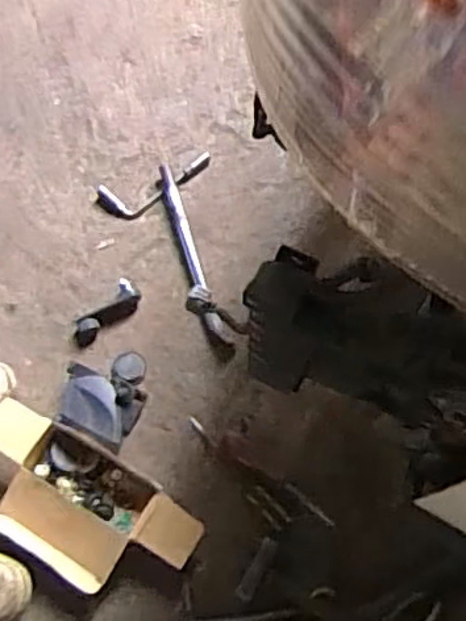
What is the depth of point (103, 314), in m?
1.081
